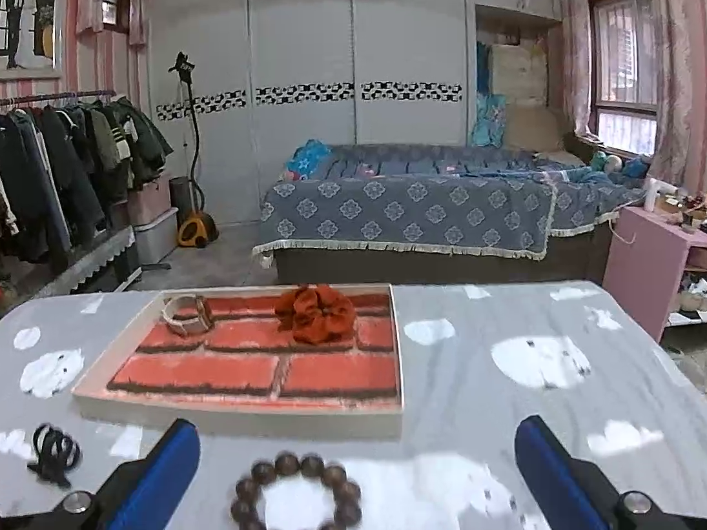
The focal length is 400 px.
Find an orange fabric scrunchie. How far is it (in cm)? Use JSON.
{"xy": [316, 314], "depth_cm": 46.6}
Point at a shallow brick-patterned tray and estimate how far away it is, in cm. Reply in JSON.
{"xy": [238, 414], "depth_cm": 31.4}
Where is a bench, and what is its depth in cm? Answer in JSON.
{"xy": [451, 397], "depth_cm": 36.0}
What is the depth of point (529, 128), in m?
3.227
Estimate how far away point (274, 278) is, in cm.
250.9
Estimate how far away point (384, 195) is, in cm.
159.9
